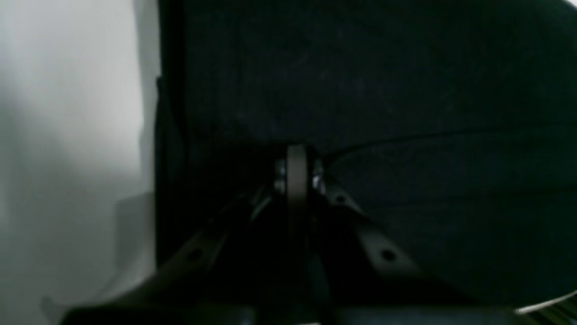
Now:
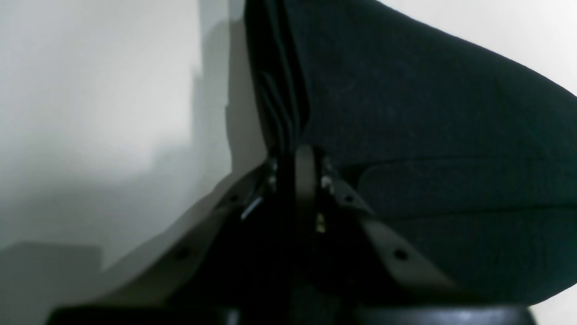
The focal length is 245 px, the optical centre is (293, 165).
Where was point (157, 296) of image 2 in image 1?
on the gripper
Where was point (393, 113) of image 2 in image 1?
moved
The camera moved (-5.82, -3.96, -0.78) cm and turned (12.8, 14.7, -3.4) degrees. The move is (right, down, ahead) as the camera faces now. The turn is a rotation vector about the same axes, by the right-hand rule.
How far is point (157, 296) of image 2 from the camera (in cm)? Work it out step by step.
In image 1: it moves with the camera, so can't triangulate
Depth by eye ≈ 4.9 cm
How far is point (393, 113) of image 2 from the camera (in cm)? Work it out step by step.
In image 1: it moved, so can't triangulate
Depth by eye ≈ 14.2 cm
